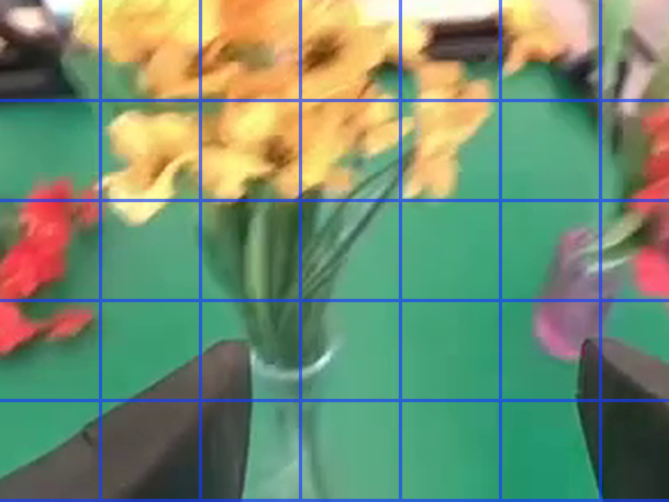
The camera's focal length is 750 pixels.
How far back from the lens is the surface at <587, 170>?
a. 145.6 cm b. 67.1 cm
b
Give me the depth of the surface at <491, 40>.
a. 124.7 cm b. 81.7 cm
b
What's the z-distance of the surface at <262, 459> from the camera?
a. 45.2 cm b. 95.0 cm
a
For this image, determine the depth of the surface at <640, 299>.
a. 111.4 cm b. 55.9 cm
b
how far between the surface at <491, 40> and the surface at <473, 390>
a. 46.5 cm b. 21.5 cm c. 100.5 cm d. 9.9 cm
a
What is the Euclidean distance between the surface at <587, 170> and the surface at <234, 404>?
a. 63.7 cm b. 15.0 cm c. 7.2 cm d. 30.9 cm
a
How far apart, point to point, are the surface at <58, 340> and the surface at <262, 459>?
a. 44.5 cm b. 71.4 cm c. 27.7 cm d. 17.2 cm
d
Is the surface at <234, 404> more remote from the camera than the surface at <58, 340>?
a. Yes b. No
b
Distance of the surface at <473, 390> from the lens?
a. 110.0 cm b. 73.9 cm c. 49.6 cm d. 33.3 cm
c
